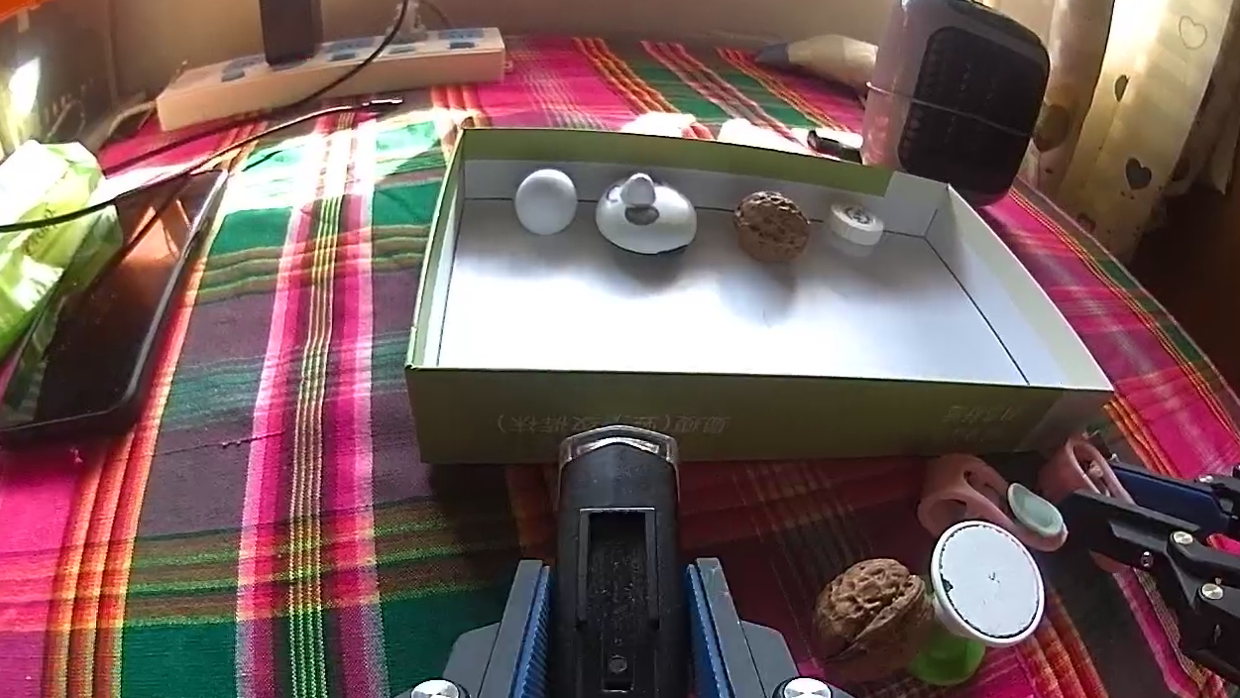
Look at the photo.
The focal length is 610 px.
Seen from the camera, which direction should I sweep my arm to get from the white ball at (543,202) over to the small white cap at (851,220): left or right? right
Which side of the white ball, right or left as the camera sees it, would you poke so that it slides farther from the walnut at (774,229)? right
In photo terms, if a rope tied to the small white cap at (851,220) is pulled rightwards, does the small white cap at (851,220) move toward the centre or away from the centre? away from the centre
